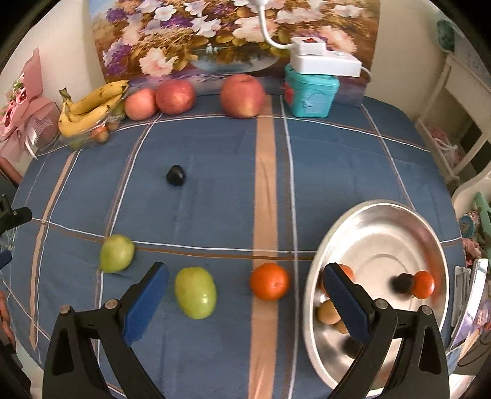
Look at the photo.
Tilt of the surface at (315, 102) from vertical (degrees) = 0°
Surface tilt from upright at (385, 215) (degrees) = 33°
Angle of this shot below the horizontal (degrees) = 62°
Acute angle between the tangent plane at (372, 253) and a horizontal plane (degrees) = 5°
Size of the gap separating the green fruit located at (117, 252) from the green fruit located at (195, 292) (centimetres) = 6.8cm
